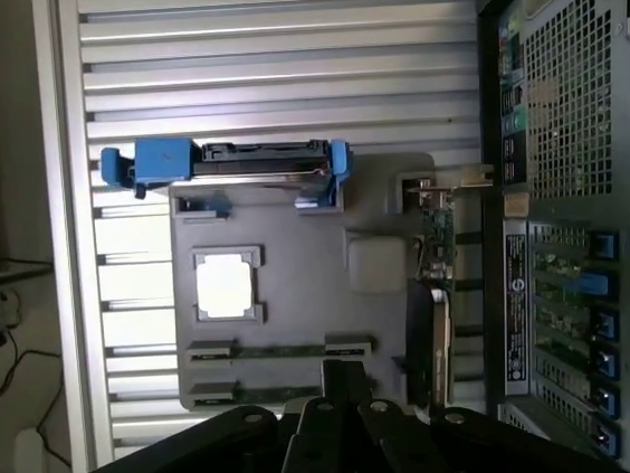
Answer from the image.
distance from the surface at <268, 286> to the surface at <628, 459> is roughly 25.1 centimeters
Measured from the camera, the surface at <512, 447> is 8.9 centimeters away.
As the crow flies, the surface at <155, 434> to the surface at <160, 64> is 31.6 centimeters.
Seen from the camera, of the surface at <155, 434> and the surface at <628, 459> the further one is the surface at <155, 434>.
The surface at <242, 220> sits 35.9 centimeters from the camera.
